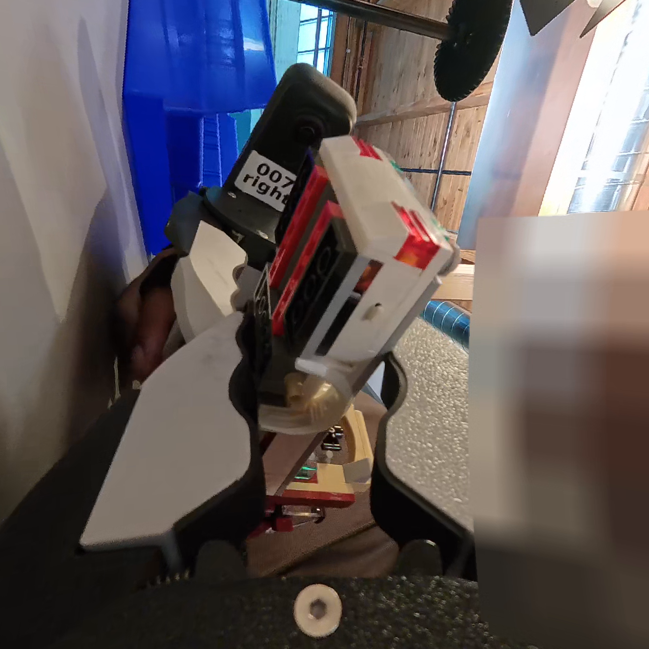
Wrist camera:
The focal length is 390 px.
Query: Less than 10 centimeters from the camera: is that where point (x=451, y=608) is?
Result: yes
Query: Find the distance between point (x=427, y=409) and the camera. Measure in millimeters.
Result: 85
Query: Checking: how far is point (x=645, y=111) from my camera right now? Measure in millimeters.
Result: 1676
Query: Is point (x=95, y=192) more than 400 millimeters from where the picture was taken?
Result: no
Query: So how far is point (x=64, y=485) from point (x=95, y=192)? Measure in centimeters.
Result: 15.9
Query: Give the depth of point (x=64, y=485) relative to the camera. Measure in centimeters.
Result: 6.8
